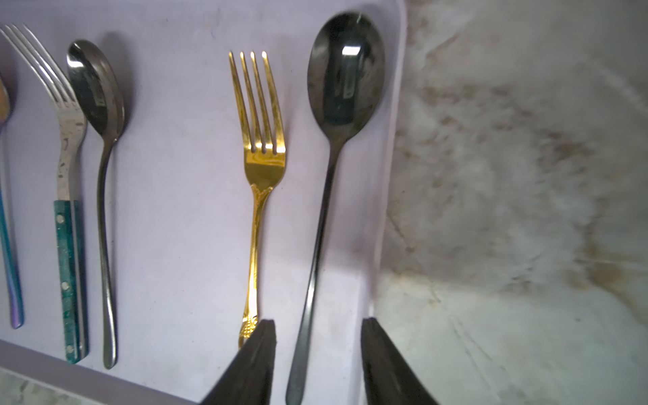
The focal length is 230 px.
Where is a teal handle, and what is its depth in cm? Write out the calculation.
Pixel: (68, 226)
Endpoints: (67, 200), (77, 362)
Apparent size = sqrt((77 - 67)^2 + (362 - 200)^2) = 162 px
Real size ≈ 11.4 cm
Depth = focal length * real size / apparent size = 230 * 11.4 / 162 = 16.2 cm
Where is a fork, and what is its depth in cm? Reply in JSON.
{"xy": [264, 154], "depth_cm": 13.7}
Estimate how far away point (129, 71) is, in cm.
15.3
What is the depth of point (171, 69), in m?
0.147
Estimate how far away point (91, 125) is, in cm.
15.1
